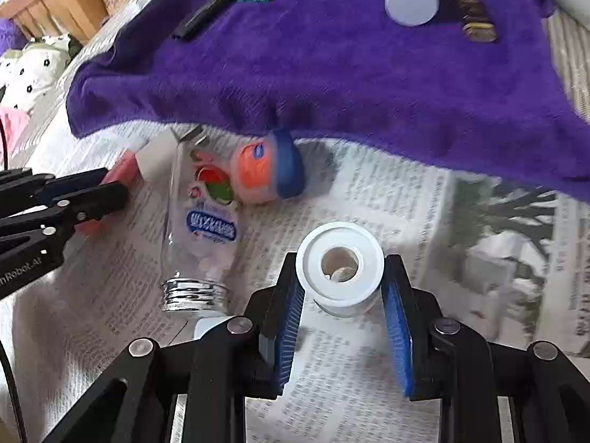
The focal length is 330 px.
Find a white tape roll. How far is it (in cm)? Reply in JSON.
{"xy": [341, 259], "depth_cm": 10.9}
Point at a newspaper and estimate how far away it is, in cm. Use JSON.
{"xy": [521, 263], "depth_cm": 13.3}
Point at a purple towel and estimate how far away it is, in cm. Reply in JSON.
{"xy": [314, 61], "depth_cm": 20.7}
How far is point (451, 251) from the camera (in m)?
0.142
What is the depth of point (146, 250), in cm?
16.1
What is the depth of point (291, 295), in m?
0.093
